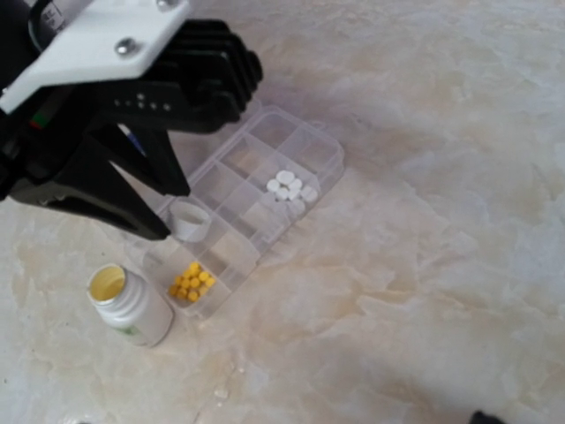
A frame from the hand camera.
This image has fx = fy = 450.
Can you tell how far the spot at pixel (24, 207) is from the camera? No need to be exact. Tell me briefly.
Roughly 0.32 metres from the viewpoint.
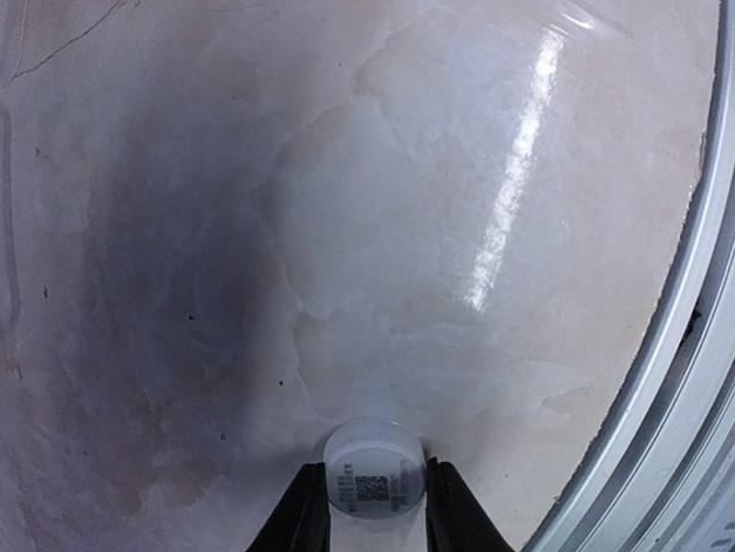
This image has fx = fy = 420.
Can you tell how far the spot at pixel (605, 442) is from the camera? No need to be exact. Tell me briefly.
Roughly 0.10 metres from the viewpoint.
